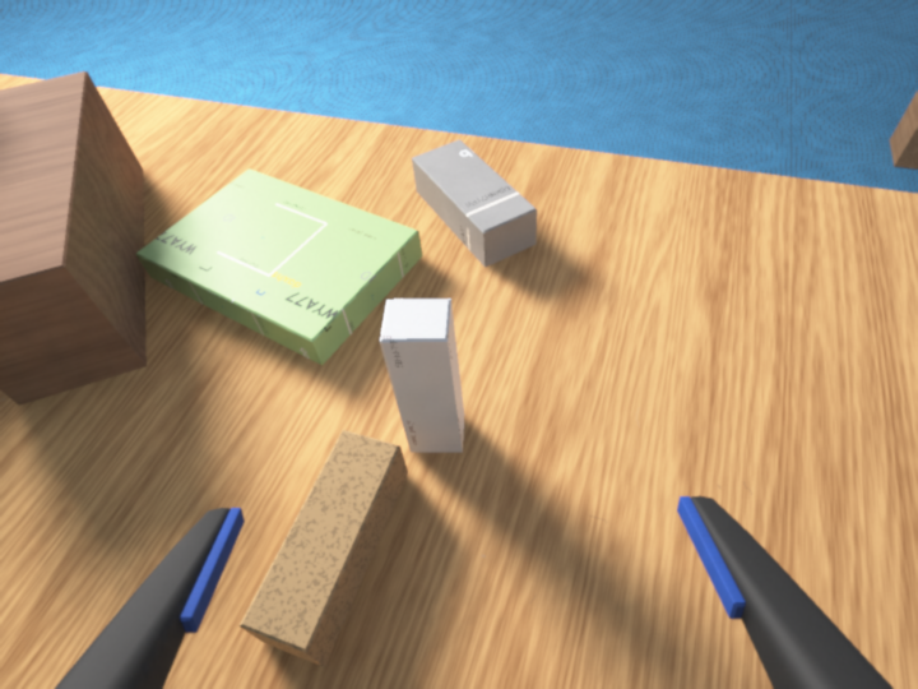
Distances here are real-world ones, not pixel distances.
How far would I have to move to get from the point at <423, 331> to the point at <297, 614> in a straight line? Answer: roughly 9.1 centimeters
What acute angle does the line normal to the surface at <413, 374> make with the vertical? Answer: roughly 90°
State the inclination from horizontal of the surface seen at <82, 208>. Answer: roughly 90°
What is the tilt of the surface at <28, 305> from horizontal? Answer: roughly 90°
